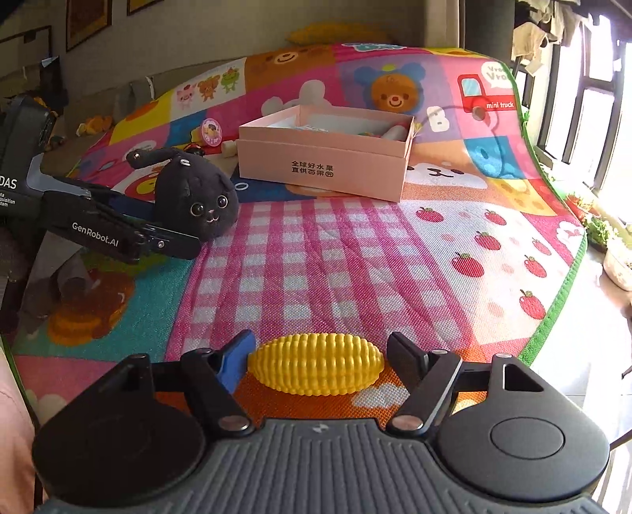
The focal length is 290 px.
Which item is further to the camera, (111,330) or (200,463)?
(111,330)

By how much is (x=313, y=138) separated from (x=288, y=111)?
17.0cm

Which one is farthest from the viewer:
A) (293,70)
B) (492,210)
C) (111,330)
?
(293,70)

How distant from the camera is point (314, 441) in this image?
5.2 centimetres

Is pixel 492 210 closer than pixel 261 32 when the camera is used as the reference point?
Yes

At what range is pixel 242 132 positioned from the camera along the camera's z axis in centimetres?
31.3

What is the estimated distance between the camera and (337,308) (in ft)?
0.616

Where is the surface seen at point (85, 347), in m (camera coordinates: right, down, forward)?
(-0.157, 0.054, 0.145)

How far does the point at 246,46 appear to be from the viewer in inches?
42.64

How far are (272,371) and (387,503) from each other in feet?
0.266

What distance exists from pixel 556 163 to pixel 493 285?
2.536 m

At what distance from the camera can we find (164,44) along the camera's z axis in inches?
43.00

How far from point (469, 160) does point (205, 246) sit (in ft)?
1.435

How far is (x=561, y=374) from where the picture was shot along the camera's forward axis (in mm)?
145

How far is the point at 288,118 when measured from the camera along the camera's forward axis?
0.422m

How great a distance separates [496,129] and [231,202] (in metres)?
0.493

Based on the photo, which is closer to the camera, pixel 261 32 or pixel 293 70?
pixel 293 70

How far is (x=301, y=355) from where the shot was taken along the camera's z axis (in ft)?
0.370

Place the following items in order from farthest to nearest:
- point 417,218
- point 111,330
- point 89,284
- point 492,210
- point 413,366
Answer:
point 492,210 > point 417,218 > point 89,284 > point 111,330 > point 413,366

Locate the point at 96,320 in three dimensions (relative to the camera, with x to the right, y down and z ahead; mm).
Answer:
(-161, 38, 164)

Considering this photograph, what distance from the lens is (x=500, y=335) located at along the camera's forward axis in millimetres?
168

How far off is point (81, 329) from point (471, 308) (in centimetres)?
27.9

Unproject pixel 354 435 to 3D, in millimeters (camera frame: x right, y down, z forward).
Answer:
(7, 35, 54)
